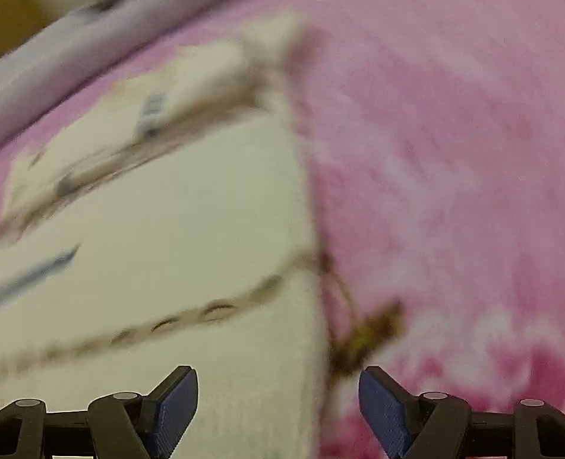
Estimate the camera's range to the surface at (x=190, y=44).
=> ~25.5 inches
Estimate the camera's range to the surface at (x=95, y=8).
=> ~28.1 inches
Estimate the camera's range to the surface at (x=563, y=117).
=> ~10.3 inches
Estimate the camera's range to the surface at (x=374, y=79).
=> ~15.1 inches
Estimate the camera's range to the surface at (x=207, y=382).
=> ~9.2 inches
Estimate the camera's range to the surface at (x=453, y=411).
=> ~3.4 inches
